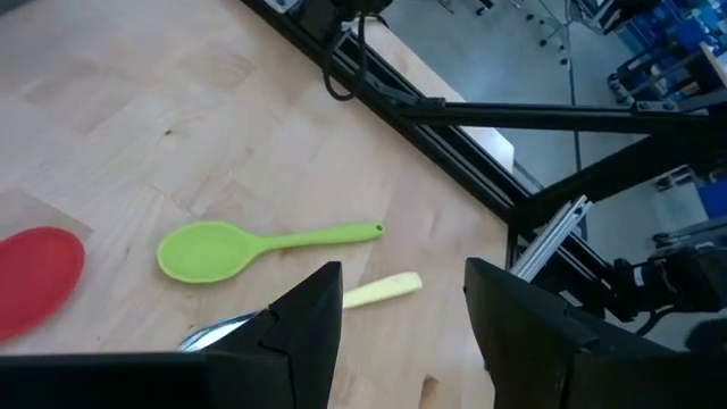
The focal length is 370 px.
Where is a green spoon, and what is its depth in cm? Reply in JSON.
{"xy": [245, 247], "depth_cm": 27.0}
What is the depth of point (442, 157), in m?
0.462
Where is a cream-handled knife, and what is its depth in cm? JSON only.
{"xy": [381, 291], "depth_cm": 32.7}
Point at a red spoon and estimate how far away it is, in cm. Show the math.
Pixel: (33, 273)
Endpoints: (42, 227), (42, 320)
Size in the image = 320 − 227 = 93 px
True size ≈ 5.1 cm
Distance = focal length × true size / size in the image = 370 × 5.1 / 93 = 20.3 cm
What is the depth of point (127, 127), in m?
0.269
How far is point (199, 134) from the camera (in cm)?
30.0
